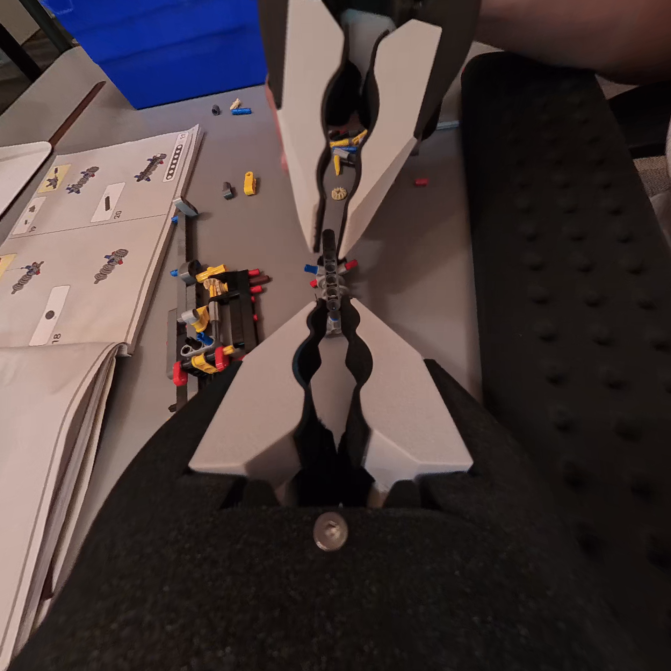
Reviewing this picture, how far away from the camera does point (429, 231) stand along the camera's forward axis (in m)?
0.208

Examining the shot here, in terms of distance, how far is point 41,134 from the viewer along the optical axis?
389 millimetres

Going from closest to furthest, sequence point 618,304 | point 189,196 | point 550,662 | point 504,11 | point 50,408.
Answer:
point 550,662, point 618,304, point 50,408, point 504,11, point 189,196

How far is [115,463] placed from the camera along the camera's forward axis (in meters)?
0.175

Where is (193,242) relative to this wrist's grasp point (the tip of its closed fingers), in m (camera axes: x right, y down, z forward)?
(-0.124, -0.068, 0.094)

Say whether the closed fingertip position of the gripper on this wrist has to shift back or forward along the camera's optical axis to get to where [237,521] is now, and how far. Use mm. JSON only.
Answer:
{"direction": "back", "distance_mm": 102}

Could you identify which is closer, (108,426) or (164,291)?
(108,426)

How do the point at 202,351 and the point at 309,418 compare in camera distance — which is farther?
the point at 202,351

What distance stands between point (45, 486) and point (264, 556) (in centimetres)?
19.1

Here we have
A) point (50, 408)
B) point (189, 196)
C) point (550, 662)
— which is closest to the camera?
point (550, 662)

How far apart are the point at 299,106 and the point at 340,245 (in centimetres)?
6.3

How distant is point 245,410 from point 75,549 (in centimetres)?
17.6

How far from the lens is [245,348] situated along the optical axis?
185 millimetres

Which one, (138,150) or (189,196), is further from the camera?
(138,150)

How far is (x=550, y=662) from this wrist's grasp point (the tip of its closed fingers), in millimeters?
132

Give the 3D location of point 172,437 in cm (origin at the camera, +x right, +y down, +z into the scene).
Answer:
(-4.1, 2.5, 7.0)

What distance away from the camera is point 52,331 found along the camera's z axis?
223 mm

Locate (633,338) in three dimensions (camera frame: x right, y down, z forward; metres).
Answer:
(0.143, 0.001, 0.135)

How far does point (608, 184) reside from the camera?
17.4 centimetres

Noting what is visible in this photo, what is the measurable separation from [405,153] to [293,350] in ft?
0.354

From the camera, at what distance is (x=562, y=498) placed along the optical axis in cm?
11.5

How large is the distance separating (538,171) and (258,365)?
0.727 ft

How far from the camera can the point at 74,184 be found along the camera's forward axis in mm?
313

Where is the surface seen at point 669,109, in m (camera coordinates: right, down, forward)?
(0.289, -0.196, 0.244)

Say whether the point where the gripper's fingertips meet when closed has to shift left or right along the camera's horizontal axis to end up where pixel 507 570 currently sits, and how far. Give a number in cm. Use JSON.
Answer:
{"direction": "right", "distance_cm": 2.8}

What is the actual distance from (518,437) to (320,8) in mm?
205

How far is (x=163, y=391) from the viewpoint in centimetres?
19.0
